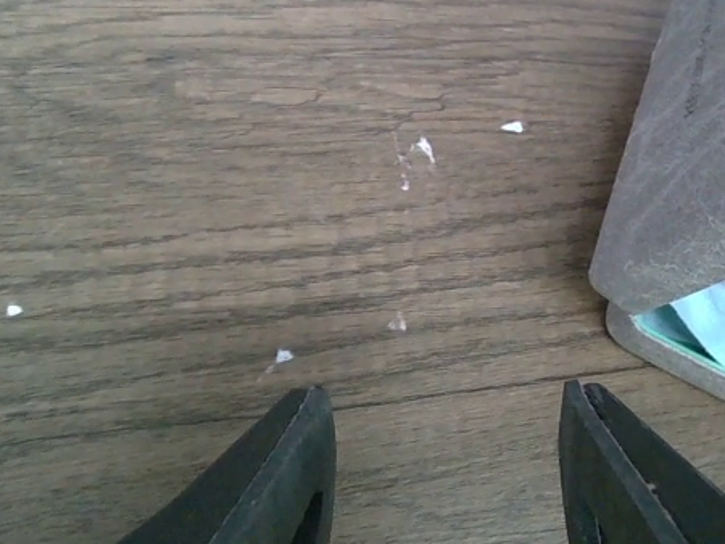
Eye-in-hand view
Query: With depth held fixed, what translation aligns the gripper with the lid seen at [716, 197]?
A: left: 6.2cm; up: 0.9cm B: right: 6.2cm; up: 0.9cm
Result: B
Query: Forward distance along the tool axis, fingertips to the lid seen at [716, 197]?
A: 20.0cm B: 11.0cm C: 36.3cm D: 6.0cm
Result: D
